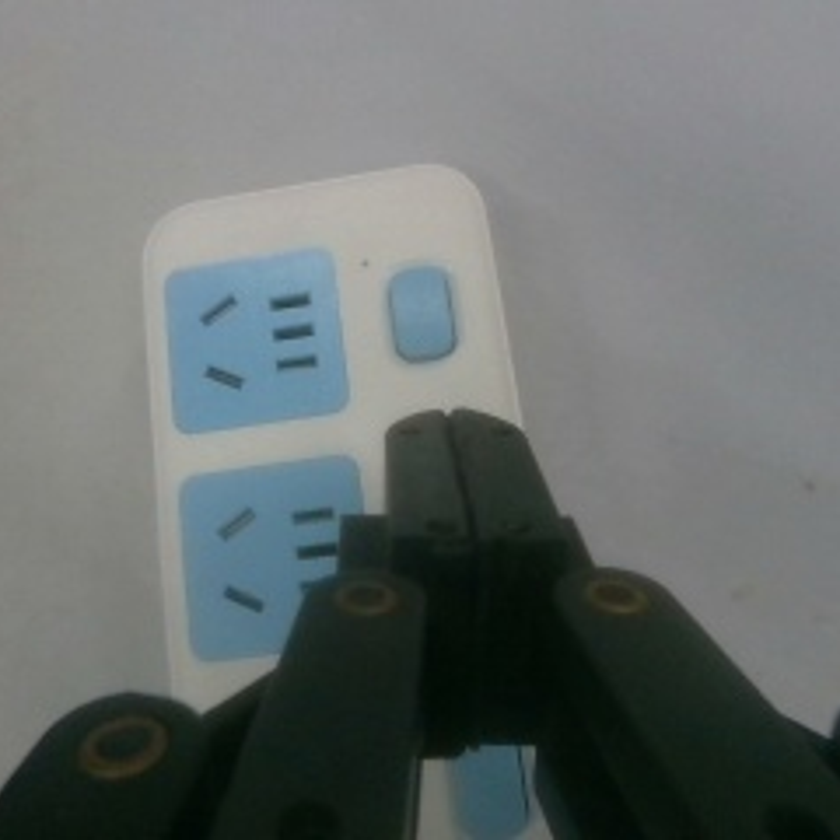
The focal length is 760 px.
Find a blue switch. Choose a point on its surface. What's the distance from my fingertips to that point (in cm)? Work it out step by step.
Where the fingertips would meet: at (440, 464), depth ≈ 11.2 cm
Blue switch: at (421, 313), depth ≈ 14.3 cm
Forward = object depth - fingertip depth = 14.3 - 11.2 = 3.1 cm
Right of the fingertips ≈ -0.1 cm
Down from the fingertips ≈ -2.6 cm
Distance = √(forward² + right² + down²) = √(3.1² + (-0.1)² + (-2.6)²) = 4.0 cm
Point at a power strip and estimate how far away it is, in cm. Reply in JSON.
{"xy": [306, 334], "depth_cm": 14.5}
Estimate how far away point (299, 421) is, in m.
0.142
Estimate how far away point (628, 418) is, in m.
0.166
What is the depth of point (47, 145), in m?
0.192
